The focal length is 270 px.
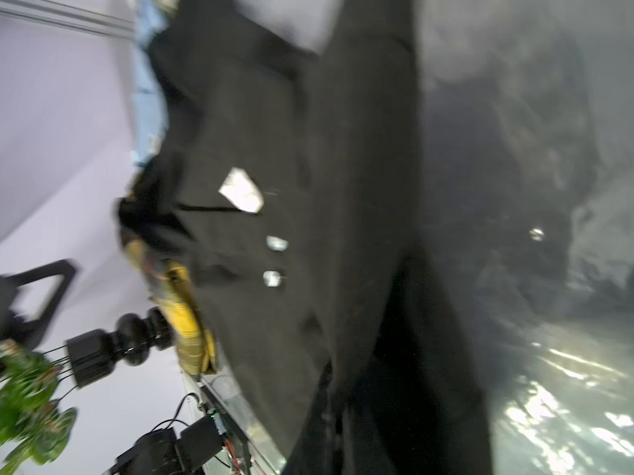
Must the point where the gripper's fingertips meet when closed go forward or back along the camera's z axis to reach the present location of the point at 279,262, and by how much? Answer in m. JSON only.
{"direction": "forward", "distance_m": 0.084}

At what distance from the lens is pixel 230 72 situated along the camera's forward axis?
163 mm

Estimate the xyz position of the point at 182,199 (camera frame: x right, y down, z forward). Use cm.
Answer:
(-11.6, -3.1, 24.0)

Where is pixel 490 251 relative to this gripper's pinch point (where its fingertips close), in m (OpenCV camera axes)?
(0.062, -0.044, 0.013)

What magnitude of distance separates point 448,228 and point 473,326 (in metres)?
0.044

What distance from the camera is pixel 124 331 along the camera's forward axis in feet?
1.943

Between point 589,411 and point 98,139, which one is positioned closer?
point 589,411

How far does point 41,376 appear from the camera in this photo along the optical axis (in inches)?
17.55

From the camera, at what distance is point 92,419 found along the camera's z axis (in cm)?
67.8

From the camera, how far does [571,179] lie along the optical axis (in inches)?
3.31

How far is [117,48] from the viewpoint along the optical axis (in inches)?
26.04

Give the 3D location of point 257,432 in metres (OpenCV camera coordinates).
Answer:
(-0.079, 0.245, 0.368)

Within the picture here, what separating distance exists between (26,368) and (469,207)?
2.042 feet

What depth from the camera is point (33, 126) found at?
1.966 ft

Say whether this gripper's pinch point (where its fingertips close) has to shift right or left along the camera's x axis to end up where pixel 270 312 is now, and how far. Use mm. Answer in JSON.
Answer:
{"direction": "left", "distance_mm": 45}

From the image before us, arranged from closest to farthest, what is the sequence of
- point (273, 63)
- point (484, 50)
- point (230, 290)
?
point (484, 50)
point (273, 63)
point (230, 290)

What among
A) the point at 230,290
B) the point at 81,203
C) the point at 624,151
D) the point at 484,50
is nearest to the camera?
the point at 624,151

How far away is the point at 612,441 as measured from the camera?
9.0 centimetres

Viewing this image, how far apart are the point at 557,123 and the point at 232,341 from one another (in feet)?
0.861

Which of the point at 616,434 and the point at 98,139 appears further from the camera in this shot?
the point at 98,139

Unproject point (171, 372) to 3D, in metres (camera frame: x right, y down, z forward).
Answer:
(-0.406, 0.354, 0.780)

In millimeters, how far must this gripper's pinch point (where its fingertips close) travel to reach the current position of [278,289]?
103

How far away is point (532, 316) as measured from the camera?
101 millimetres

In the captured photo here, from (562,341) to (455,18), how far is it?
0.122 meters

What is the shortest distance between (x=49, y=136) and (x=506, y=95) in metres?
0.850

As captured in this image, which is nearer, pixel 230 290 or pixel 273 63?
pixel 273 63

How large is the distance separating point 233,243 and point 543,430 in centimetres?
20.2
